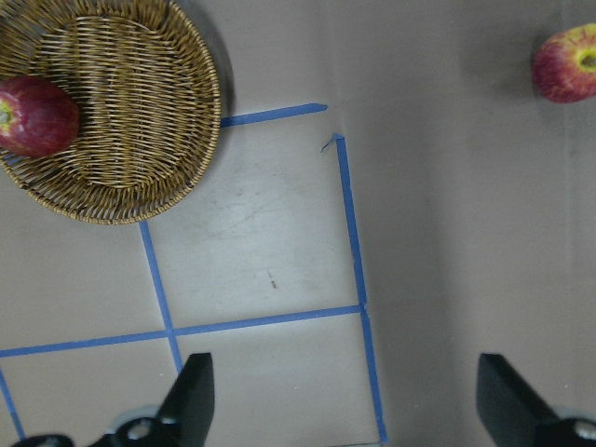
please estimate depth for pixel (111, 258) 511 mm
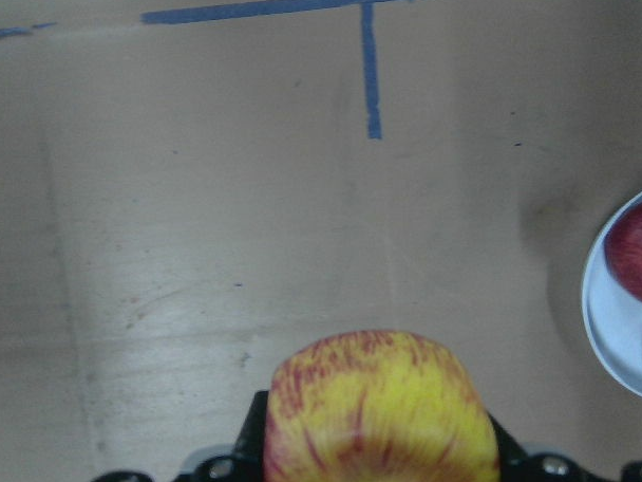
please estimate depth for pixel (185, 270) 380 mm
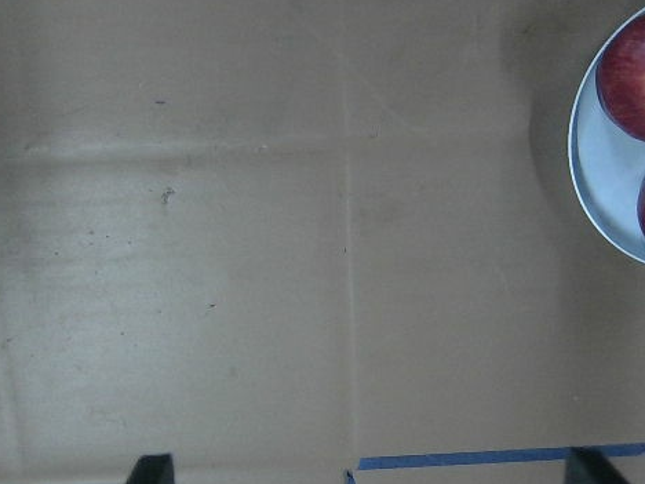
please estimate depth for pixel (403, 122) 418 mm
